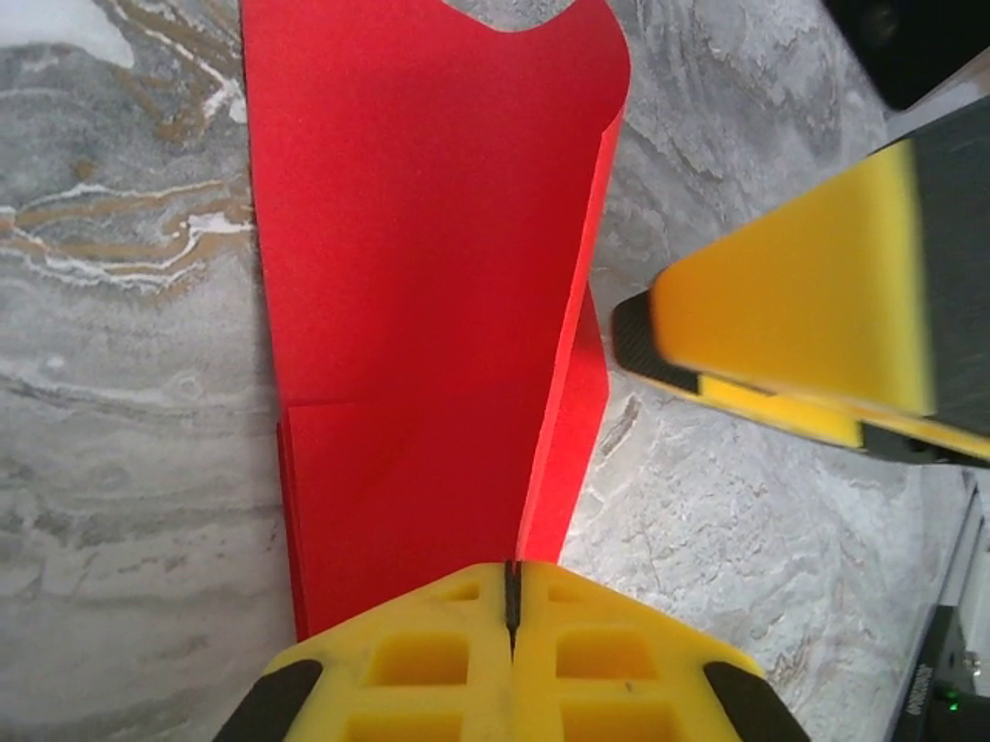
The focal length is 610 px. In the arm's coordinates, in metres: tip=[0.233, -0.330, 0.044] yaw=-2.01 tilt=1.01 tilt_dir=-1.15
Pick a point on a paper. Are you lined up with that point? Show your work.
Paper: pixel (418, 309)
Where the gripper would land if lowered vertically: (415, 589)
Gap right in the picture ≈ -0.002 m
Gap up in the picture ≈ 0.053 m
Picture right, in the arm's axes = (cos(yaw), sin(yaw)) = (cos(-2.01), sin(-2.01)) = (-0.425, -0.905)
Picture up, in the arm's axes = (-sin(yaw), cos(yaw)) = (0.905, -0.425)
Move = gap right × picture right + gap up × picture up = -0.002 × (-0.425, -0.905) + 0.053 × (0.905, -0.425) = (0.049, -0.021) m
Target = tip + move = (0.233, -0.330) + (0.049, -0.021) = (0.282, -0.351) m
Distance to move = √(0.049² + (-0.021)²) = 0.053 m
Lined up (within 0.02 m)? 0.053 ≥ 0.02, so no
